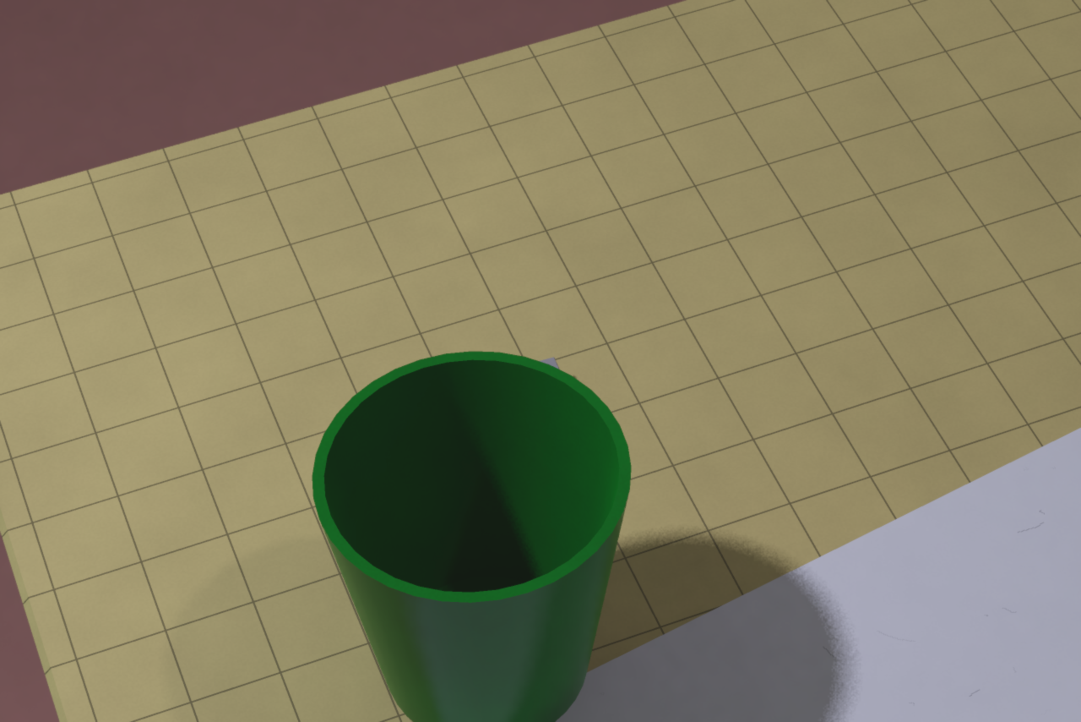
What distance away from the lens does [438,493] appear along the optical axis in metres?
0.693

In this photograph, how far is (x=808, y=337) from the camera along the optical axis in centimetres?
77.8

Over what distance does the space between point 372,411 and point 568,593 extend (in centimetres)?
7.4

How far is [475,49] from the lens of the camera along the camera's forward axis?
6.454ft

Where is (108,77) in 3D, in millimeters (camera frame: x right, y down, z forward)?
(-328, -215, 1959)

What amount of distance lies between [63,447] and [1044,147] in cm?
32.3

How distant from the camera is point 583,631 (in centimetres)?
65.9

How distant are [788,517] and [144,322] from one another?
0.680ft

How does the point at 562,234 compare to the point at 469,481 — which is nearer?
the point at 469,481

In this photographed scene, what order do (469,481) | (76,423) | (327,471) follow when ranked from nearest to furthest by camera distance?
(327,471)
(469,481)
(76,423)

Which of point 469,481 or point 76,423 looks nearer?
point 469,481

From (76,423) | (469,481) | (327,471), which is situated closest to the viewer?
(327,471)

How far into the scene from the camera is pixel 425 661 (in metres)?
0.648

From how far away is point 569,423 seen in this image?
2.186 feet

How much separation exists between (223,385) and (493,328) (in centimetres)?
8.3

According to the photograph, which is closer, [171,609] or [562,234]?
[171,609]

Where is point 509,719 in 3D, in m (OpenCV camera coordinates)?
(-0.008, 0.094, 0.674)

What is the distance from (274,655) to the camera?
27.87 inches

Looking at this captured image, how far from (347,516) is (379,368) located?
119 mm

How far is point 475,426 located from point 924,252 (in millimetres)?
188

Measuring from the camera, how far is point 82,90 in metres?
1.950

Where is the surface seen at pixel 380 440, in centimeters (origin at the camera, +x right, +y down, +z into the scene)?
(-4.2, 2.1, 66.9)

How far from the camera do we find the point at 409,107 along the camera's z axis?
0.848m
